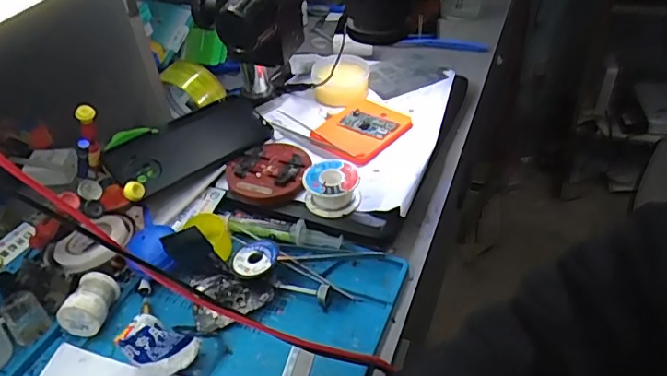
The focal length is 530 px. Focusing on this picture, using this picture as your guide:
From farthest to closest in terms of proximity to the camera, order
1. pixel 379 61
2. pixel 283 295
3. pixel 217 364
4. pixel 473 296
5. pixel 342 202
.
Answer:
pixel 473 296, pixel 379 61, pixel 342 202, pixel 283 295, pixel 217 364

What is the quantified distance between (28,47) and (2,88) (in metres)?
0.073

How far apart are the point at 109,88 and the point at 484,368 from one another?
46.9 centimetres

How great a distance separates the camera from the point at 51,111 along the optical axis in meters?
0.613

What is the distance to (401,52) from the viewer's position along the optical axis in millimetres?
743

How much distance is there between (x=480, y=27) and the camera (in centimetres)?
96.1

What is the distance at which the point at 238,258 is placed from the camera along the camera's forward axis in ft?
1.540

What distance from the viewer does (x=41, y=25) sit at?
0.535 metres

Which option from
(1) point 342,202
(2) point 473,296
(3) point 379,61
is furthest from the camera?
(2) point 473,296

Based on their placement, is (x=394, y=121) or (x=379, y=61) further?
(x=379, y=61)

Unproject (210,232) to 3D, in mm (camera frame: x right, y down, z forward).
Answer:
(-117, 42, 499)

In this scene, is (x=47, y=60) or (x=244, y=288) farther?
(x=47, y=60)

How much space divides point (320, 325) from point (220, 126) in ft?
0.845

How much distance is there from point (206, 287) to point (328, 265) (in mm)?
110

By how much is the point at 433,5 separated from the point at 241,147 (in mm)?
567

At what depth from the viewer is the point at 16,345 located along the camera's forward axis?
0.430m

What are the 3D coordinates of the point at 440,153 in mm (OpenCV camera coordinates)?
(125, -40, 614)

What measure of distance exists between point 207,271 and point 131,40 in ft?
0.780

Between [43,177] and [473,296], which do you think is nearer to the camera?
[43,177]

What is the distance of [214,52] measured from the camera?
2.325ft

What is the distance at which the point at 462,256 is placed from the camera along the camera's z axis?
1.516 meters

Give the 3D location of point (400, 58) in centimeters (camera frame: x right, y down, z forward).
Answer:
(9.3, -18.1, 73.5)

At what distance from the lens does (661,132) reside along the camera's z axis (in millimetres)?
1577
